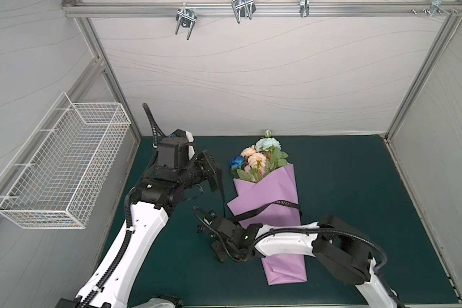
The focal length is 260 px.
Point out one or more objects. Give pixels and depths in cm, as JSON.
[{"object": "aluminium crossbar rail", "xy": [72, 9], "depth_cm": 78.9}, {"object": "metal bolt clamp", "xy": [435, 4], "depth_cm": 78.3}, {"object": "white wire basket", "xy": [73, 162], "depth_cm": 72.7}, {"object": "metal bracket clamp", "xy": [304, 9], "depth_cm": 79.8}]
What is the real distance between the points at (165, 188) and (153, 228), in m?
0.078
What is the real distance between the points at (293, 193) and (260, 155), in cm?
21.4
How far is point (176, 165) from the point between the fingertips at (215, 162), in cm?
21.4
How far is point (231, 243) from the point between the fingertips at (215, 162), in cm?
23.1
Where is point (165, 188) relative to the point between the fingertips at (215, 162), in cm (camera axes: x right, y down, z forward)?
-6.1, 5.0, -25.6
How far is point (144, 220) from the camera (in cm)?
47.8
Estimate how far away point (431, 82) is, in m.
1.013
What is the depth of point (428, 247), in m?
0.915
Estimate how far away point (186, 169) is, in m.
0.622
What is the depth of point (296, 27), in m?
0.891
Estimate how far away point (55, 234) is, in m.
0.745
